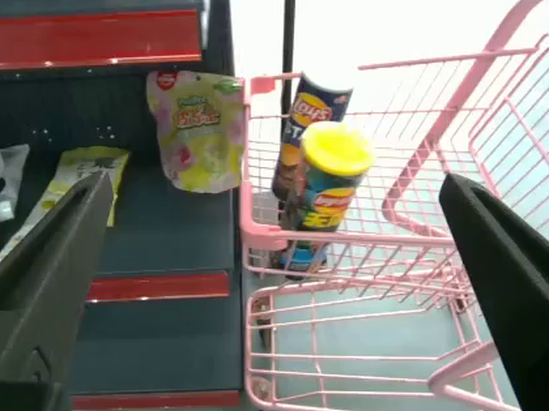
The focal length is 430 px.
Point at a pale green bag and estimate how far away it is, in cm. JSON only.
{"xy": [198, 131], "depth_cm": 71.2}
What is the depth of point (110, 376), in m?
0.949
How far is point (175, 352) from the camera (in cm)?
97.3
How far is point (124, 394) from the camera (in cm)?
92.8
